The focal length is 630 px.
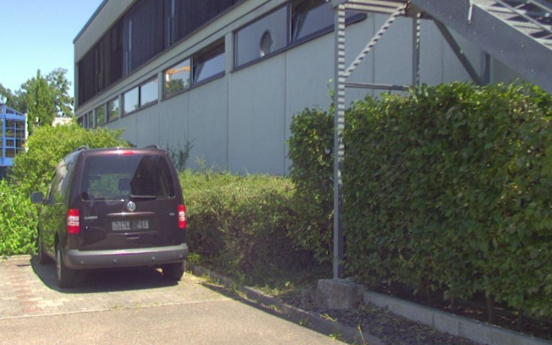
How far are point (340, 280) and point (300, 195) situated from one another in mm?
1451

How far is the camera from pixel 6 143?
54.0 meters

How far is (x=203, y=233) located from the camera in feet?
30.5

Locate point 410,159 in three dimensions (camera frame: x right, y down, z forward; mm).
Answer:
(1137, -111, 5678)

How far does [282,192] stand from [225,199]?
0.79m

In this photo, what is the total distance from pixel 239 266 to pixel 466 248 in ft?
10.7

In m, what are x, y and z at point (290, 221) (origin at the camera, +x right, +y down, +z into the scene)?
(0.17, 0.62, 8.19)

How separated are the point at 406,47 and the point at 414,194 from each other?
4.25 m

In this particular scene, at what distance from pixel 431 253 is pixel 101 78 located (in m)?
26.0

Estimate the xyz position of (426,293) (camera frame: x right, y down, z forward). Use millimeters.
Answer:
(1480, 1180, 6569)

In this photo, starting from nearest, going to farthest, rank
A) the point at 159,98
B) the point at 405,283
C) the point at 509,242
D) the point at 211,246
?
the point at 509,242
the point at 405,283
the point at 211,246
the point at 159,98

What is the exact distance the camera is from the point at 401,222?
20.1 feet

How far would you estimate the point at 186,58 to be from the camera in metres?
17.9

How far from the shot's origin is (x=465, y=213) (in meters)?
5.14

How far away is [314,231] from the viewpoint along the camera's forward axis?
728 centimetres

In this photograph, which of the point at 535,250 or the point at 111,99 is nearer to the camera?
the point at 535,250

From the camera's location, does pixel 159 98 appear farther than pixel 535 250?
Yes

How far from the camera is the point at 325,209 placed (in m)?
7.18

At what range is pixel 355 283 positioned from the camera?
21.5ft

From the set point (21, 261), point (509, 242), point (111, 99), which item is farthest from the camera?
point (111, 99)

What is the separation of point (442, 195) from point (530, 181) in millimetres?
760

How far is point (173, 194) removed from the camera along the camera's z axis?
809 cm

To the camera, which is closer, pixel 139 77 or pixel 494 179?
pixel 494 179
